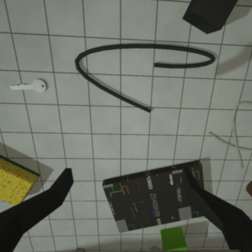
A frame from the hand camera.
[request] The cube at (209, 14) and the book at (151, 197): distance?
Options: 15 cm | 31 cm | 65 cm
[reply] 31 cm
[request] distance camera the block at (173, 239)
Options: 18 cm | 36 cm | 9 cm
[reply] 36 cm
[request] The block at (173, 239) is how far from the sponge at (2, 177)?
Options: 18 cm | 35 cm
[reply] 35 cm
